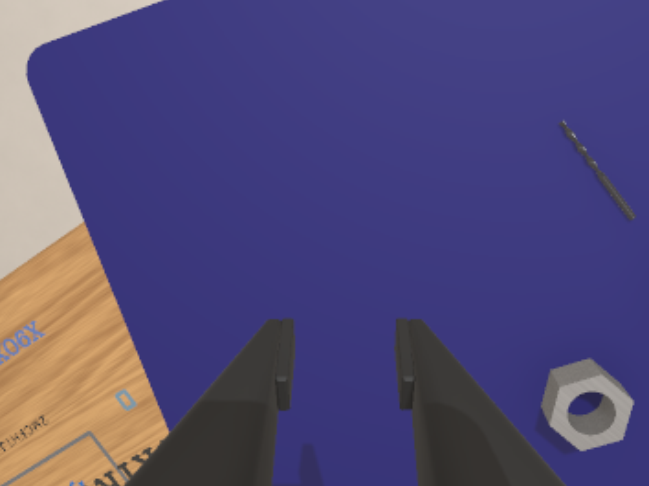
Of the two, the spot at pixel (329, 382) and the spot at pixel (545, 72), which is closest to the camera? spot at pixel (545, 72)
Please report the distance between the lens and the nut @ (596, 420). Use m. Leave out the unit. 0.335
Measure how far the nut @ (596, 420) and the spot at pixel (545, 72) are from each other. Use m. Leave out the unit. 0.187
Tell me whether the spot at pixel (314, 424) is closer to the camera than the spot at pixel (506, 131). No.
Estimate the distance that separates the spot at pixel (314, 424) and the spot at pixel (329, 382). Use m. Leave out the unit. 0.028
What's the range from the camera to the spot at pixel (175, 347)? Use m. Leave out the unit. 0.363
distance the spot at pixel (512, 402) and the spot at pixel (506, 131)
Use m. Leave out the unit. 0.151
